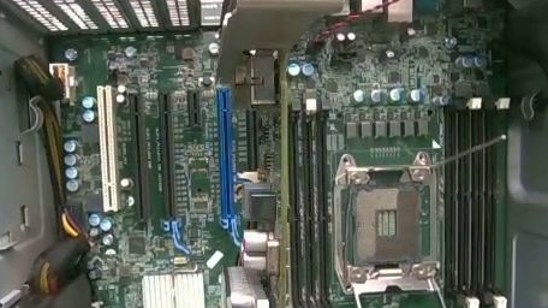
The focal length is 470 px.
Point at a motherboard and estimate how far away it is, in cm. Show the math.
Position in the image: (394, 178)
Endpoints: (67, 193), (504, 193)
Size in the image = 504 - 67 = 437 px
Physical size ≈ 31.8 cm
Distance = focal length × physical size / size in the image = 470 × 31.8 / 437 = 34.2 cm
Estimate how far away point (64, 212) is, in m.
0.32
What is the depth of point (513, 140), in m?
0.34
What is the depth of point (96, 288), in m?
0.34
